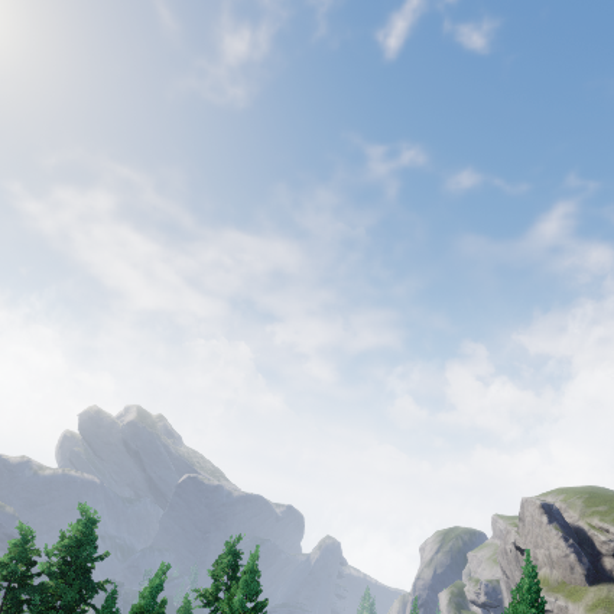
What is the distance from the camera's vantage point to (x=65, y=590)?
87.4ft

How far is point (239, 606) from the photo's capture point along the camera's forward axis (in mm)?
29036

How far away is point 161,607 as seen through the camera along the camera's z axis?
25.0 m

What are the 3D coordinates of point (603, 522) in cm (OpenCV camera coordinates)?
(4306, 3186, 6644)

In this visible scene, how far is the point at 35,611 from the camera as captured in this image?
25.6 meters

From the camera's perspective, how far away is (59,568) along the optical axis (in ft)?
91.0

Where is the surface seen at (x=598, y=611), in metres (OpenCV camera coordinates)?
(36.88, 39.00, 56.51)

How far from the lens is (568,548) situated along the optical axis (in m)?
64.6

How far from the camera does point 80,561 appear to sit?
28.3 m

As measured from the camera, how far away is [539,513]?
70.7 m

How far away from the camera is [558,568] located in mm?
65831

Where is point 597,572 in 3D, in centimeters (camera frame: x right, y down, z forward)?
(4032, 3744, 6266)
